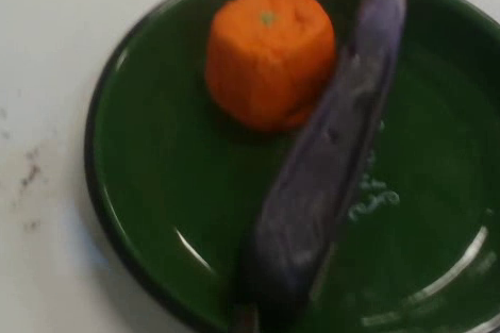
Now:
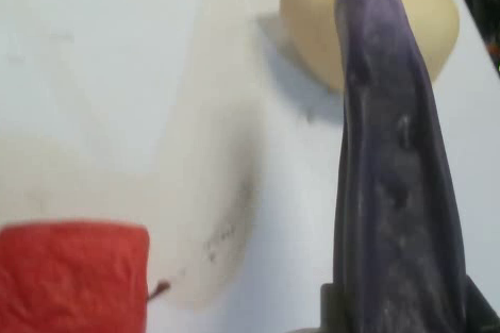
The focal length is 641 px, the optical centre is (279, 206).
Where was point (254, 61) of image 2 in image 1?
out of view
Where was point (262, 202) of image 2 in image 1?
out of view
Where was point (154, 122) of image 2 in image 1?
out of view
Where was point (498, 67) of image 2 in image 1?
out of view
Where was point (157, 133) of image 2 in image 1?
out of view
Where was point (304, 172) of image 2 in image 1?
out of view
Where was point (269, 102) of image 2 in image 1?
out of view
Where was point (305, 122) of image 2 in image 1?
out of view
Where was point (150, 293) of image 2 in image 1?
out of view
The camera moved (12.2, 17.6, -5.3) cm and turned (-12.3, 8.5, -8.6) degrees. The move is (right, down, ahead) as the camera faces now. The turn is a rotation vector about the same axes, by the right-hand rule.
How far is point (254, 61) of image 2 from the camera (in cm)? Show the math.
Match in image 1: out of view, so can't triangulate
Depth by eye ≈ 34.8 cm
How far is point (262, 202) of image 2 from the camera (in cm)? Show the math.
Match in image 1: out of view, so can't triangulate
Depth by eye ≈ 32.6 cm
